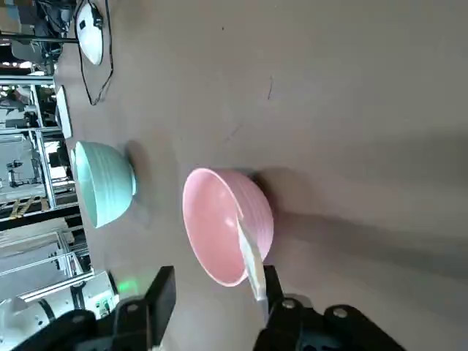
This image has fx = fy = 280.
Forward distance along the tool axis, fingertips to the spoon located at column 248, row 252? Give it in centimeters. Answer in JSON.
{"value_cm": 2.1}

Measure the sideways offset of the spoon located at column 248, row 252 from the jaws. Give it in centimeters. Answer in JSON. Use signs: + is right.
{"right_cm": 1.7}

